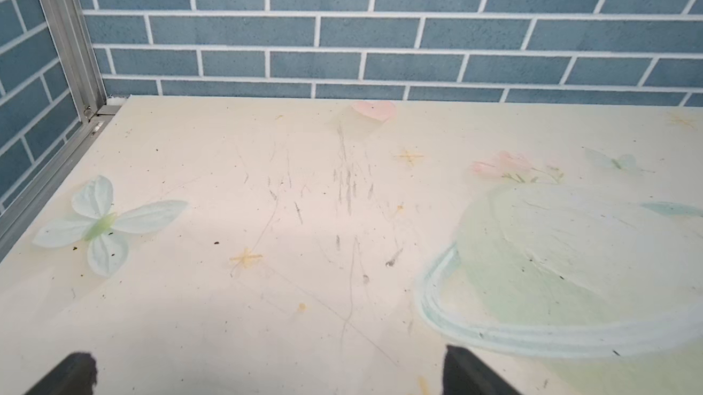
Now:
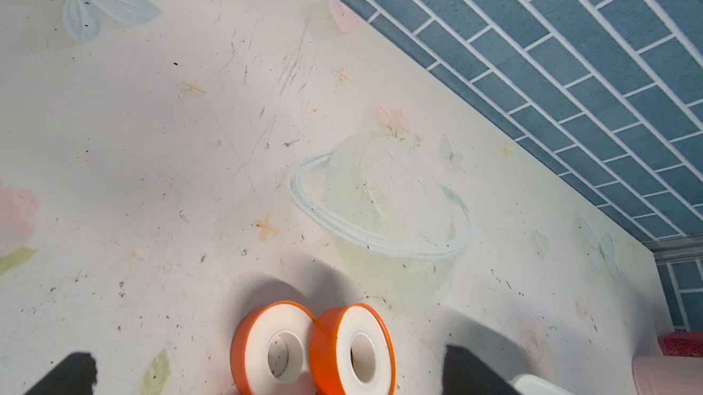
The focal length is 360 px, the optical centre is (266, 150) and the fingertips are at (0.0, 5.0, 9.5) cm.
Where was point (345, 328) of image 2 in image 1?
out of view
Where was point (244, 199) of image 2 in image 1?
[373, 372]
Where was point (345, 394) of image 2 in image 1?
out of view
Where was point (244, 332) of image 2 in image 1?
out of view
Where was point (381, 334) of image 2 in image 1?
out of view
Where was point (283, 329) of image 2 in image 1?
out of view
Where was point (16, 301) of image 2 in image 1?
out of view
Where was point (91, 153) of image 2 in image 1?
out of view
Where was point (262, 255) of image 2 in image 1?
out of view
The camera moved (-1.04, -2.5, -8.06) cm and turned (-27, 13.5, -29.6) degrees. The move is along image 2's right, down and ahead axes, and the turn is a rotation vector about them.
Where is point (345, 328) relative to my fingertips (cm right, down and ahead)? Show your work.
Same point in image 1: out of view, so can't triangulate
Depth by eye ≈ 27.1 cm
Right of the camera ≈ 6.0 cm
Down from the camera ≈ 12.5 cm
From the fingertips = (right, down, depth) - fingertips = (6.0, 12.5, 27.1) - (0.0, 5.0, 9.5) = (6.0, 7.5, 17.6) cm
Is that point where the fingertips would close? no
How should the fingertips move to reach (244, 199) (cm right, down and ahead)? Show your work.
Same point in image 1: (373, 372)
Lens distortion: small, but non-square pixels can throw off triangulation
Depth by eye ≈ 31.9 cm
Right of the camera ≈ -1.9 cm
Down from the camera ≈ 4.1 cm
From the fingertips = (right, down, depth) - fingertips = (-1.9, 4.1, 31.9) - (0.0, 5.0, 9.5) = (-1.9, -0.9, 22.4) cm
Is that point where the fingertips would close? no
